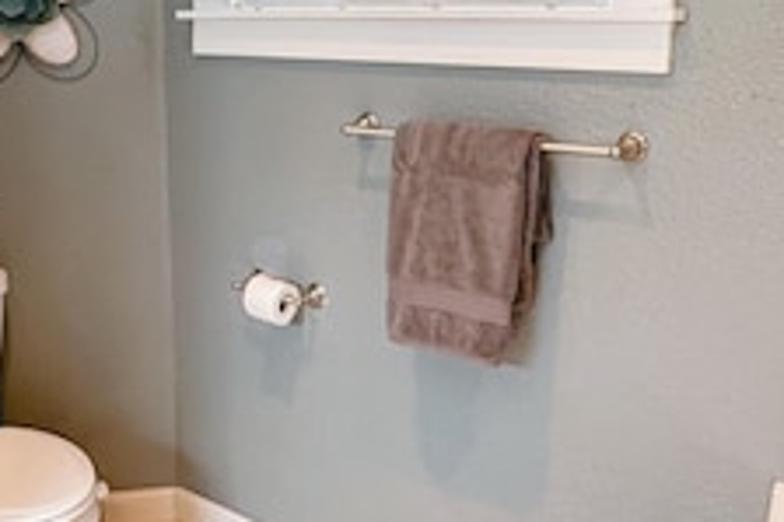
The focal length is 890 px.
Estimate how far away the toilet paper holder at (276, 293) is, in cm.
200.7
